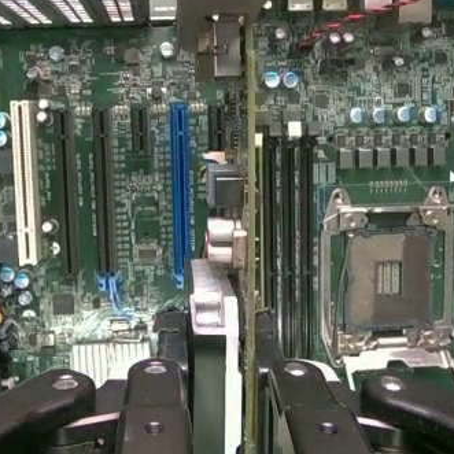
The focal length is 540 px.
If the camera rolled a full turn around its lens axis, which side of the image would the square processor socket be on, right or left? Answer: right
Mirror this picture across its vertical midline: is the motherboard at [401, 128] now left or right of centre? Answer: left
